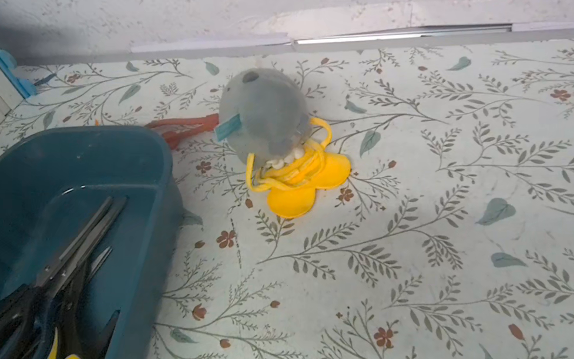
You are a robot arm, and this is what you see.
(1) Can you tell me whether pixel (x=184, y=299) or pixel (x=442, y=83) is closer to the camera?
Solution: pixel (x=184, y=299)
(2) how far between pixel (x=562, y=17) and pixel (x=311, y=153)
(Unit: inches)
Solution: 13.0 inches
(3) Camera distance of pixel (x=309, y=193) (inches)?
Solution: 13.5 inches, roughly.
